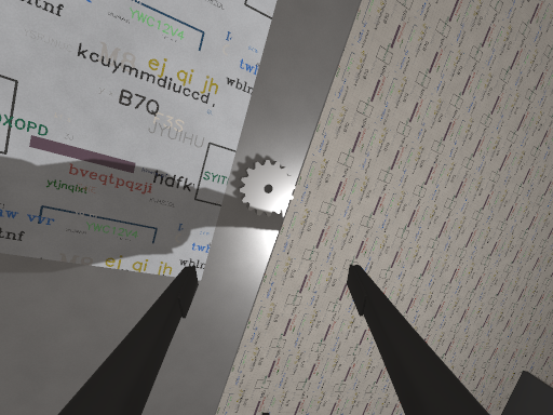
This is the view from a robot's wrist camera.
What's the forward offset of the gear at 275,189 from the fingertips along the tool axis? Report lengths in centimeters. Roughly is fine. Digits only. 4
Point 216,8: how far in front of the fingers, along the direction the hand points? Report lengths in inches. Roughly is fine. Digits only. 3
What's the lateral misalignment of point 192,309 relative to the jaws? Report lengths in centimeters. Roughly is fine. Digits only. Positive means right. -6
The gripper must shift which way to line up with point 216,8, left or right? left
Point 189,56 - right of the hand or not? No
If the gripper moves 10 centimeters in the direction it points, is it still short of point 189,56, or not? No
